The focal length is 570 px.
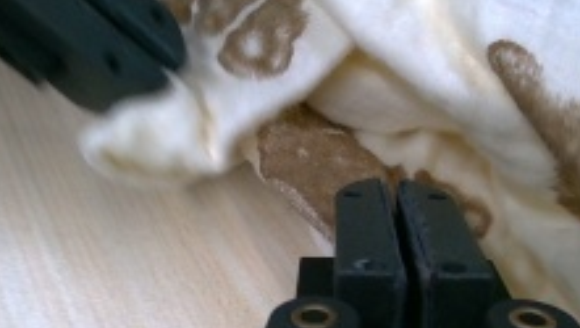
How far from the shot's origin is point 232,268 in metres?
0.137

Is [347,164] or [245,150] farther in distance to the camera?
[245,150]

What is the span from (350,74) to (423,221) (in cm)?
3.9

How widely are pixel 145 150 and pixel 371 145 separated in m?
0.046

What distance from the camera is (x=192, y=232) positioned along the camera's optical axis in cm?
14.3

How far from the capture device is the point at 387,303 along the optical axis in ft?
0.234

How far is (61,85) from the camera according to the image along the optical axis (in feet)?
0.413

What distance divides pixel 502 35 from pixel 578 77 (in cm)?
1.5

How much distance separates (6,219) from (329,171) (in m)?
0.096

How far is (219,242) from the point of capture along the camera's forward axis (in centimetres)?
14.1

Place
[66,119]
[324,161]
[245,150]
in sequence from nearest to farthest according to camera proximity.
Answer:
[324,161], [245,150], [66,119]

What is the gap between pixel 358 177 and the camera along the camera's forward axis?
0.099 metres

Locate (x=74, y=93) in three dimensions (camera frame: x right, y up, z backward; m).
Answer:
(-0.046, 0.015, -0.127)

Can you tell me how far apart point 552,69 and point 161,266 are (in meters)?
0.097

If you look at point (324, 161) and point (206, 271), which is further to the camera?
point (206, 271)

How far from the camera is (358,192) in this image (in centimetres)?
9.2

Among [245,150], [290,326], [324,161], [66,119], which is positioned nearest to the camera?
[290,326]

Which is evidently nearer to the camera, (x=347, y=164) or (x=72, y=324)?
(x=347, y=164)

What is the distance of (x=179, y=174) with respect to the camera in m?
0.123

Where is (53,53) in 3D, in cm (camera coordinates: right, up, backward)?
(-4.7, 2.2, -11.8)

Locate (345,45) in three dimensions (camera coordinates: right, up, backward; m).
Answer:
(0.011, 0.023, -0.113)

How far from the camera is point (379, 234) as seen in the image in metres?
0.080

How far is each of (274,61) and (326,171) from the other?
0.033m
